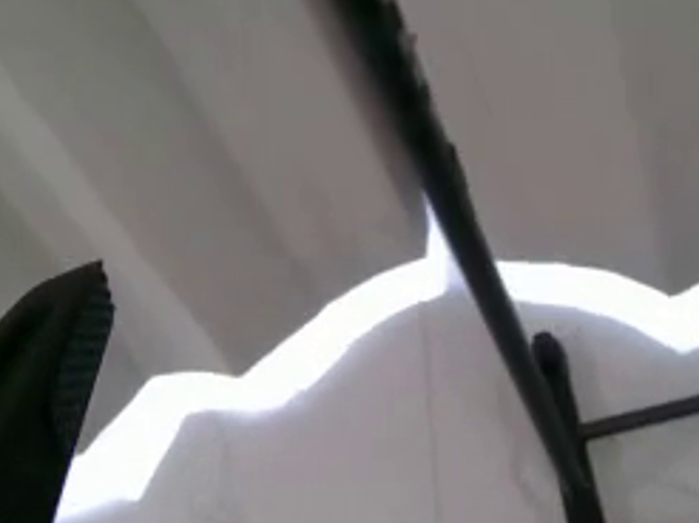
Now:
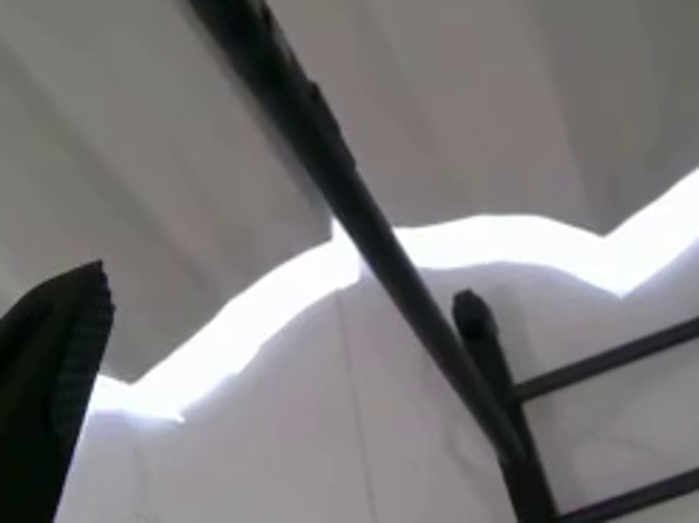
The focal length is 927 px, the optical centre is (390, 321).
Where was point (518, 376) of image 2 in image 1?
[584, 416]
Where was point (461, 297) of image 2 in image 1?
[539, 337]
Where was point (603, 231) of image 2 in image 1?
[673, 292]
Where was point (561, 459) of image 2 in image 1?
[618, 496]
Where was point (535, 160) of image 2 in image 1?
[622, 220]
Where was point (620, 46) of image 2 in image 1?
out of view
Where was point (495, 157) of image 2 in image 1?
[585, 213]
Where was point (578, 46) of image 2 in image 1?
[674, 122]
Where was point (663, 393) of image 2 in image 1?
out of view
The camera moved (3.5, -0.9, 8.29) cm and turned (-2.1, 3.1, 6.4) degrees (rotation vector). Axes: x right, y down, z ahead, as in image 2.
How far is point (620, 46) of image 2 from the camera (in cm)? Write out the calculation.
Same point in image 1: out of view, so can't triangulate
Estimated depth ≈ 83.3 cm
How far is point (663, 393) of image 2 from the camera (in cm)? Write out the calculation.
Same point in image 1: out of view, so can't triangulate
Estimated depth ≈ 85.1 cm
